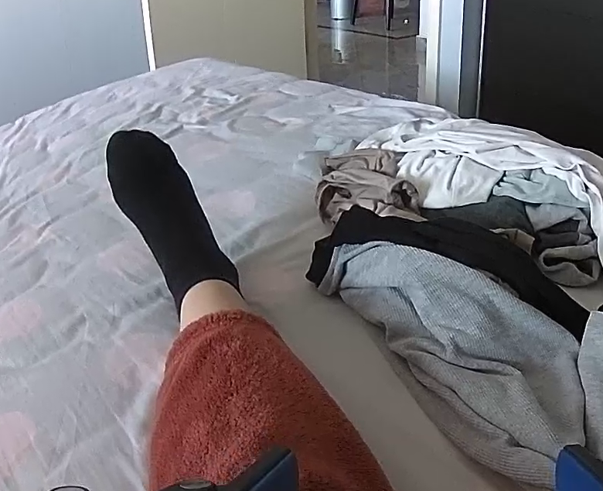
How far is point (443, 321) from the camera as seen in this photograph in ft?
1.438

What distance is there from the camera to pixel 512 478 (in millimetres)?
358

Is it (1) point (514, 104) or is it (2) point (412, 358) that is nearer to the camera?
(2) point (412, 358)

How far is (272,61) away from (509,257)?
227.5 cm

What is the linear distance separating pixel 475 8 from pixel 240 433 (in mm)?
1927

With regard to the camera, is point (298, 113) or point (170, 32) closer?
point (298, 113)

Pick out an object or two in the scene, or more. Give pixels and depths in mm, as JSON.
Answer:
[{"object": "bed", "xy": [3, 206], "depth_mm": 850}, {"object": "rust-red fleece trouser", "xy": [266, 423], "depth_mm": 323}]

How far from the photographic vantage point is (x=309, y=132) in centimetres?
93.5

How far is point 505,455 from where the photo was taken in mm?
337

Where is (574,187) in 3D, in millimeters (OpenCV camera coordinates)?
(285, -68, 560)

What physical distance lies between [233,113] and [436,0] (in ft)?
4.061

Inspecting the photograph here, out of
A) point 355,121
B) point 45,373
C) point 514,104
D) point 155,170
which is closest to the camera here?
point 45,373

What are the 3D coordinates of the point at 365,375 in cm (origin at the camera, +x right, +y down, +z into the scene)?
(5.2, 10.8, 46.7)

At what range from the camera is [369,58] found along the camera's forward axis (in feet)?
12.098

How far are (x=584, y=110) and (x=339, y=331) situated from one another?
61.39 inches

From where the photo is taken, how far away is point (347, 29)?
14.498 feet

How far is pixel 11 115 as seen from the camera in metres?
1.934

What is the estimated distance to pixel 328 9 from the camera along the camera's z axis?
4753 millimetres
